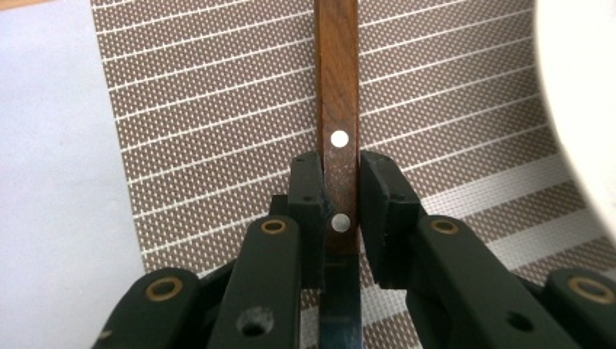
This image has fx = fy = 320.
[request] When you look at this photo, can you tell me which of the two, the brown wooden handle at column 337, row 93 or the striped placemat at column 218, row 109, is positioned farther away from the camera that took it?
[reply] The striped placemat
